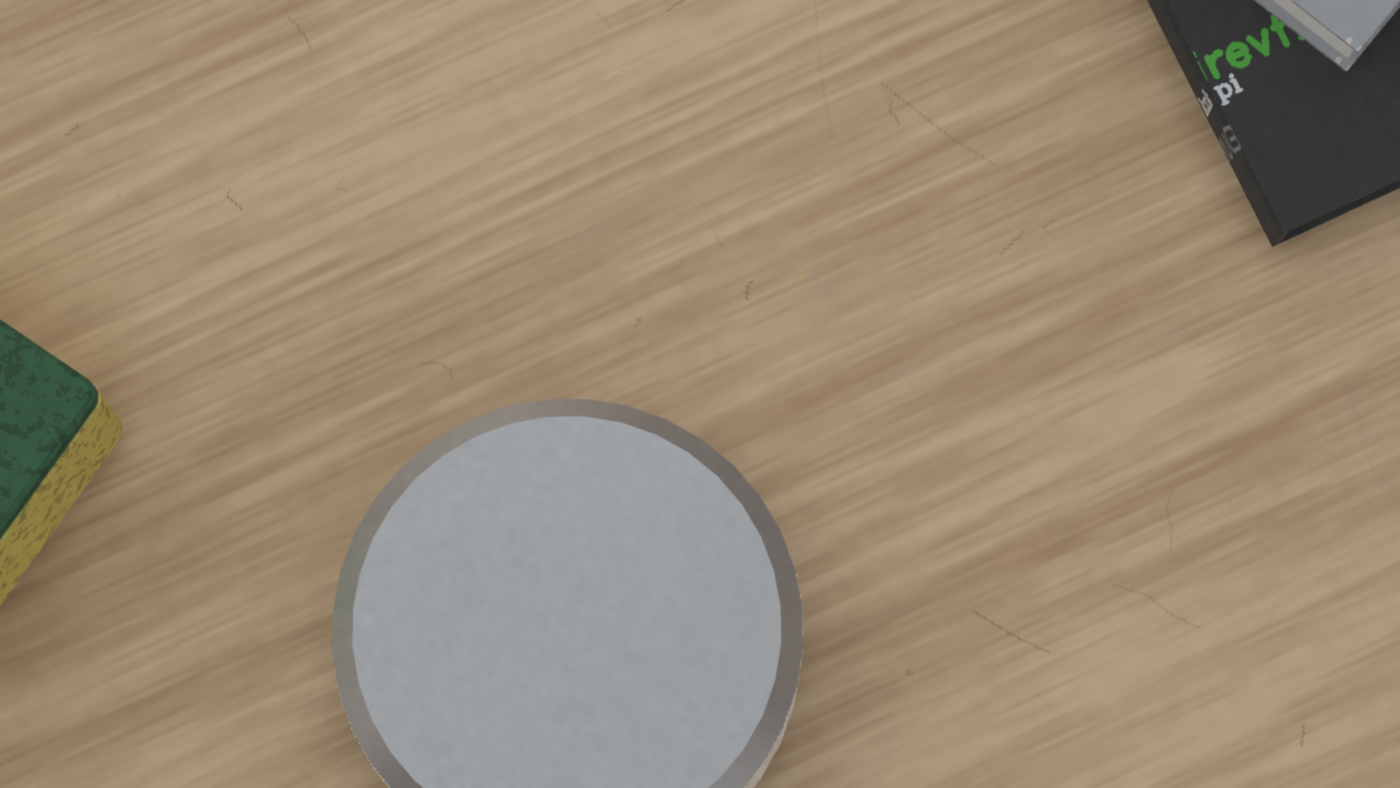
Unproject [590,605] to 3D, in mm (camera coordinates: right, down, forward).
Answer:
(-20, 38, 751)

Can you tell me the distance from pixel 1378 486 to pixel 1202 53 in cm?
8.9

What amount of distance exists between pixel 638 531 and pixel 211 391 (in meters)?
0.095

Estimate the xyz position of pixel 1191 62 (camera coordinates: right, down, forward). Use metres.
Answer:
(0.093, -0.063, 0.796)

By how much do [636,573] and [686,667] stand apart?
0.063 feet

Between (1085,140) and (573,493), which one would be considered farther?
(1085,140)

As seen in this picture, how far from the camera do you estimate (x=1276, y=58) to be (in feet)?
2.609

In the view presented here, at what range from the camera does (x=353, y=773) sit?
78.0cm

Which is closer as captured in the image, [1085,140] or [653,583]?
[653,583]

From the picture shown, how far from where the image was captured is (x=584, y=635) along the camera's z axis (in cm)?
75.0

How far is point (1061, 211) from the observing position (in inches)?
31.52

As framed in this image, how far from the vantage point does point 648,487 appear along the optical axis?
0.755m

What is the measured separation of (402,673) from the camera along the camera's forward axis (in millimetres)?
748

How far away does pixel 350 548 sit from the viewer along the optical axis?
75.6 centimetres

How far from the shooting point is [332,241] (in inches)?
31.48

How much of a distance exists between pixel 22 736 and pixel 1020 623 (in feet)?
0.616
